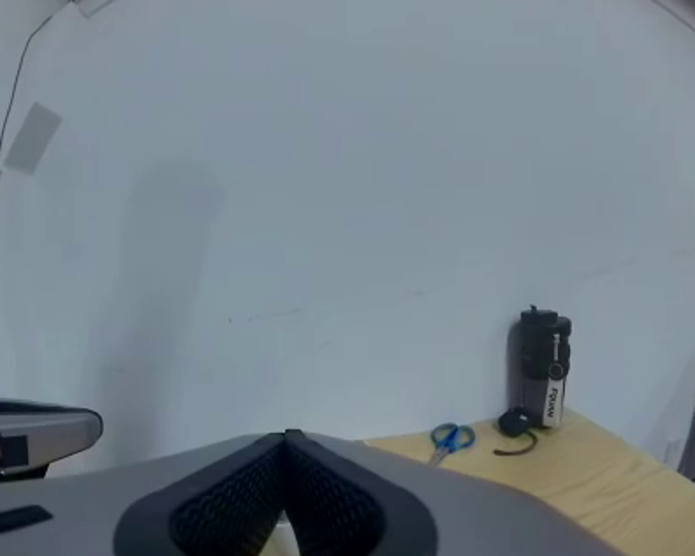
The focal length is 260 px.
depth of the scissors @ x=444, y=438
Options: 0.22 m | 0.40 m
Answer: 0.40 m
What distance is the point at x=372, y=148 from the camera at?
Options: 0.84 m | 0.45 m
Answer: 0.45 m
How far back from the lens is the point at x=271, y=85?
Options: 0.94 m | 0.44 m | 1.99 m
Answer: 0.44 m
I'd like to know the distance between the point at x=180, y=343 and the scissors @ x=444, y=438.
Options: 0.29 m | 0.85 m | 0.17 m | 0.49 m
Answer: 0.49 m
Is the point at x=426, y=307 out past 0.98 m from the camera?
Options: No | Yes
Answer: No
Can you tell how far the point at x=299, y=104 is from the camera?
Options: 0.45 m | 0.10 m | 0.22 m | 0.92 m
Answer: 0.45 m
